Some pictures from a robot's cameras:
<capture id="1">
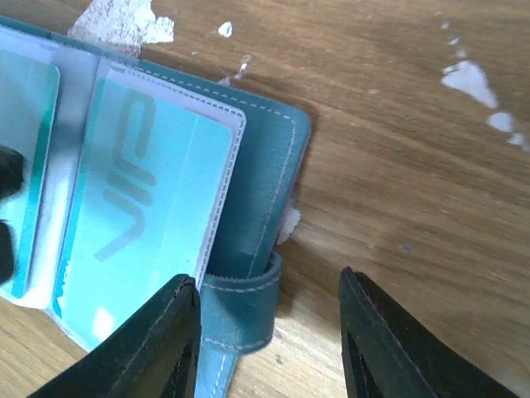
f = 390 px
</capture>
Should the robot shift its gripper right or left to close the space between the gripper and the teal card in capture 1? Left.
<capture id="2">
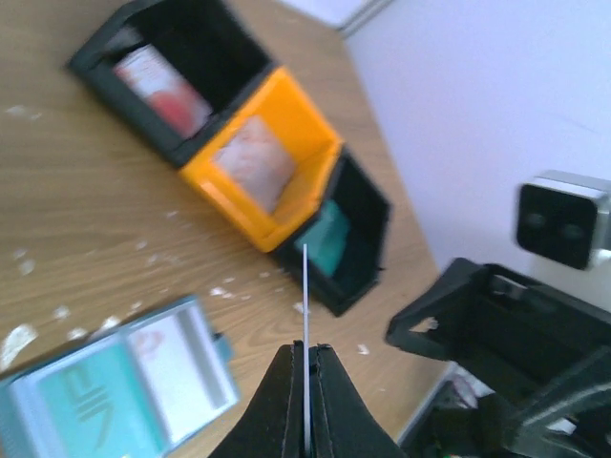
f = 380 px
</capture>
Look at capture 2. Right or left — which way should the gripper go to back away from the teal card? Right.
